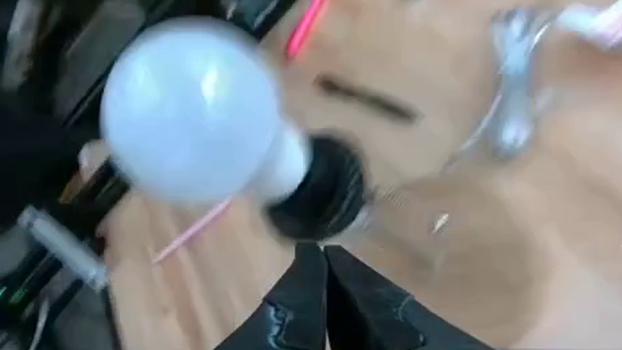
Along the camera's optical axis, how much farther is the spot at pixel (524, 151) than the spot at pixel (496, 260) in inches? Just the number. 1.8
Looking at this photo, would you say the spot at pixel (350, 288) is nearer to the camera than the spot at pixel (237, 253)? Yes
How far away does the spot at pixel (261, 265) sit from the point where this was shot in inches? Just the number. 17.2
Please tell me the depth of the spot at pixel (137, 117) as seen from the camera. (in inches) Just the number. 4.7
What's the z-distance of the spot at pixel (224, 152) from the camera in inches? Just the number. 5.0
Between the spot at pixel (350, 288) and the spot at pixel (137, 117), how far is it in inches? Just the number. 3.0
